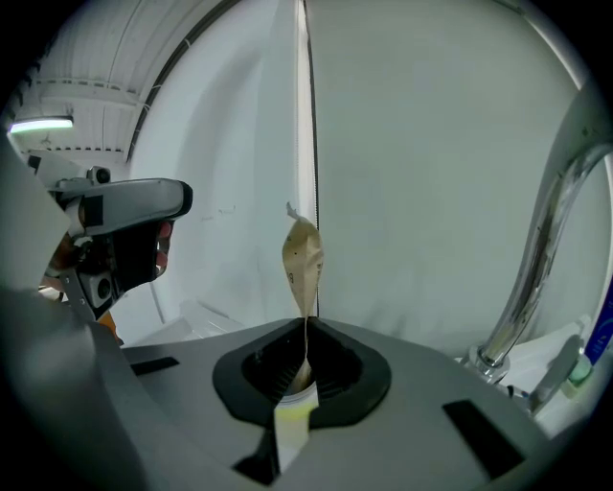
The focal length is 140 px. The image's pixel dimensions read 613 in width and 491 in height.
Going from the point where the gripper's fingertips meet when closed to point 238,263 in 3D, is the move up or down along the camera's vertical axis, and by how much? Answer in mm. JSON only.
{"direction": "up", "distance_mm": 24}

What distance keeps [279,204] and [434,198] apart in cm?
27.7

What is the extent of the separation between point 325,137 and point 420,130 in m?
0.198

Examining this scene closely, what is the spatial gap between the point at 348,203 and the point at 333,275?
0.497 ft

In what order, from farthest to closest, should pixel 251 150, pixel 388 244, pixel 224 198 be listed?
pixel 388 244 > pixel 224 198 > pixel 251 150

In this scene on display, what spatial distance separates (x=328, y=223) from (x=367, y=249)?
0.094 metres

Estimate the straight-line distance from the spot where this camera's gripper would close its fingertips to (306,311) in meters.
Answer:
0.007

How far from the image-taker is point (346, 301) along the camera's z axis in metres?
0.295

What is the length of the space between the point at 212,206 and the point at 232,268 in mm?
113

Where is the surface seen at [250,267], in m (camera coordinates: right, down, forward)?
(-0.082, 0.033, 0.195)

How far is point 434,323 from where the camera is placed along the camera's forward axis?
0.223 meters

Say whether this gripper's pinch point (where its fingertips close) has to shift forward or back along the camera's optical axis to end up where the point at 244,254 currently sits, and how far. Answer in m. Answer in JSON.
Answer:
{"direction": "forward", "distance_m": 0.090}

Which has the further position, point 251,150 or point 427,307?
point 427,307

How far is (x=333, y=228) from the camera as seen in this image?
291 mm

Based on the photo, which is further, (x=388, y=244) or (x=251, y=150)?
(x=388, y=244)

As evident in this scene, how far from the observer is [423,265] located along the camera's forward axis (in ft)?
0.750

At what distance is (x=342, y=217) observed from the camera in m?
0.282

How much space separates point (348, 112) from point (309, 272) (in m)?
0.348

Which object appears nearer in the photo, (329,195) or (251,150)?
(251,150)

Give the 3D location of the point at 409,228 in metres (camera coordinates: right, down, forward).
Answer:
(0.187, -0.028, 0.234)

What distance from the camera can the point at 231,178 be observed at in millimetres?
190

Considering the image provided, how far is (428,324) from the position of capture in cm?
22.8

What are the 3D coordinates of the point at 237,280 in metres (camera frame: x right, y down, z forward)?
(-0.112, 0.058, 0.211)

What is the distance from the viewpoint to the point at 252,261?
19.2 centimetres

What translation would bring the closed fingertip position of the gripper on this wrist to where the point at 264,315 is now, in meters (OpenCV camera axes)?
(-0.059, 0.055, 0.096)

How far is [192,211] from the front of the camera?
25.0 cm

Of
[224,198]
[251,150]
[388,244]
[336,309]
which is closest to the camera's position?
[251,150]
